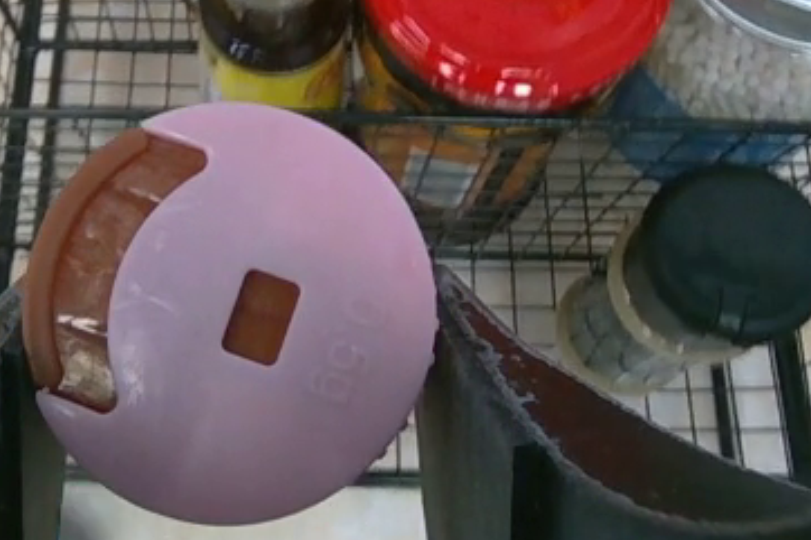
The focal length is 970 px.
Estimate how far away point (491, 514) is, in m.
0.097
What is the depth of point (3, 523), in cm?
9.8
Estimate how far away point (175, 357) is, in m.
0.104
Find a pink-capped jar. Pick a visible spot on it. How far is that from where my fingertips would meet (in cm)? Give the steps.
Where the fingertips would meet: at (250, 286), depth ≈ 14.9 cm
Pink-capped jar: at (256, 326), depth ≈ 10.5 cm
Forward = object depth - fingertip depth = 10.5 - 14.9 = -4.4 cm
Right of the fingertips ≈ 0.2 cm
Down from the fingertips ≈ -0.2 cm
Straight-line distance = √(forward² + right² + down²) = √((-4.4)² + 0.2² + (-0.2)²) = 4.4 cm
